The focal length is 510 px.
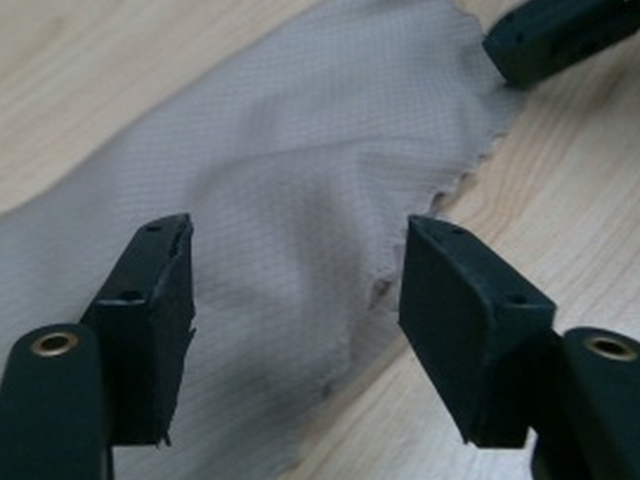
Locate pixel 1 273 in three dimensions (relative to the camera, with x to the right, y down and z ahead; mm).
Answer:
(-89, 9, 133)

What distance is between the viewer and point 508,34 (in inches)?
7.27

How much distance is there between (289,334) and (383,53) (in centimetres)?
12.1

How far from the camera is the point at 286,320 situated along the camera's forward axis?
126mm

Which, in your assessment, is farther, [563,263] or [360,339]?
[563,263]

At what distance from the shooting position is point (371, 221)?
0.13 m

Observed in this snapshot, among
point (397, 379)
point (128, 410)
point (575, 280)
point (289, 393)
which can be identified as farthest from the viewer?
point (575, 280)

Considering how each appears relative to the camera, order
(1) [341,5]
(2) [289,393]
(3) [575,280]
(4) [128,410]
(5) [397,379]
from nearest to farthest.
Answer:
(4) [128,410] < (2) [289,393] < (5) [397,379] < (3) [575,280] < (1) [341,5]

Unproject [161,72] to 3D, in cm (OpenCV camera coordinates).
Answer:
(-5.9, -6.3, 18.5)

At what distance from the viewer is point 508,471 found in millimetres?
140

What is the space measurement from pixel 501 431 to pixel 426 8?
0.18m

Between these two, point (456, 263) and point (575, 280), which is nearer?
point (456, 263)

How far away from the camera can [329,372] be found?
131 millimetres

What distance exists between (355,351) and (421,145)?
70 mm

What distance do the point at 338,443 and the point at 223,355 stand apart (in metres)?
0.04

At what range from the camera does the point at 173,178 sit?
0.513 ft

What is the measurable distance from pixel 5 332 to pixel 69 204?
0.04 meters

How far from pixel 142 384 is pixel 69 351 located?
0.01 m

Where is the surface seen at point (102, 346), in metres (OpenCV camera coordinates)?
(-0.030, 0.015, 0.069)

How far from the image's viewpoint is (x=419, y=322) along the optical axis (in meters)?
0.10

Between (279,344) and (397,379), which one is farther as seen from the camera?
(397,379)

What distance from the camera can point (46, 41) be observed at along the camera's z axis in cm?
18.5

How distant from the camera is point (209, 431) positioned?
113 millimetres
